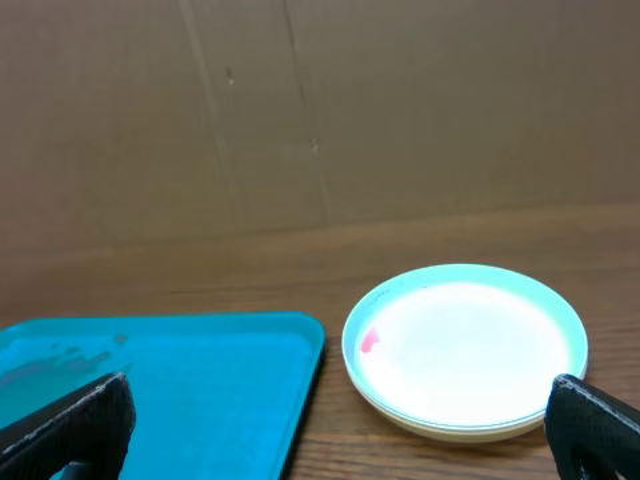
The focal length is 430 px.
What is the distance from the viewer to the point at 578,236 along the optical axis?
1.565 ft

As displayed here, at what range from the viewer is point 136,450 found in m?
0.333

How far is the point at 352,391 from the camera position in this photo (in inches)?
13.49

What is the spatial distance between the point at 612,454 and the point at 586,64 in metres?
0.537

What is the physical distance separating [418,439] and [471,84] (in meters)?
0.417

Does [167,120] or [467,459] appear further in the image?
[167,120]

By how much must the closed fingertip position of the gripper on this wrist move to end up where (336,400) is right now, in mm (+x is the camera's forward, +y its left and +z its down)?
(241, -10, 90)

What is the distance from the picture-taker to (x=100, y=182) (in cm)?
72.4

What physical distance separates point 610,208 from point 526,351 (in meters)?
0.301

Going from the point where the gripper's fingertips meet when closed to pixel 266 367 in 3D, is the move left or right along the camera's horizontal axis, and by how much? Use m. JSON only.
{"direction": "left", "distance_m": 0.051}

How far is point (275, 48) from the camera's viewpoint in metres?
0.563

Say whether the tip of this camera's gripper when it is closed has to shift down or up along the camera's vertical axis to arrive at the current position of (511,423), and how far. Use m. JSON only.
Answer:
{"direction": "down", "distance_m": 0.077}

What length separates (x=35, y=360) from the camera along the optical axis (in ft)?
1.557

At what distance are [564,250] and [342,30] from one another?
1.210 feet

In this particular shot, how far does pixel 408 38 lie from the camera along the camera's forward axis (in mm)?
517

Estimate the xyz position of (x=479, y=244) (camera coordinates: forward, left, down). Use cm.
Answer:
(50.6, -19.0, 0.5)

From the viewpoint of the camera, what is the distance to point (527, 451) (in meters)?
0.265

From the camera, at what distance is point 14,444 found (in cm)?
6.5

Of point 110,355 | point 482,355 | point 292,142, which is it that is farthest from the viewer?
point 292,142

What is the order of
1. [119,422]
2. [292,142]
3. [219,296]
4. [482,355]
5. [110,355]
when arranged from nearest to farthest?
[119,422], [482,355], [110,355], [219,296], [292,142]

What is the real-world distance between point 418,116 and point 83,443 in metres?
0.540

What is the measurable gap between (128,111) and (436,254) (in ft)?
1.625

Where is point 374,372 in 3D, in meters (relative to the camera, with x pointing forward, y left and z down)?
(0.343, -0.043, 0.105)

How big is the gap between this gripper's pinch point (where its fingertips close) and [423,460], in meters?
0.219

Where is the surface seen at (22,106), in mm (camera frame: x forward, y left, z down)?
(698, 471, -213)

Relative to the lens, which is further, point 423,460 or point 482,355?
point 482,355
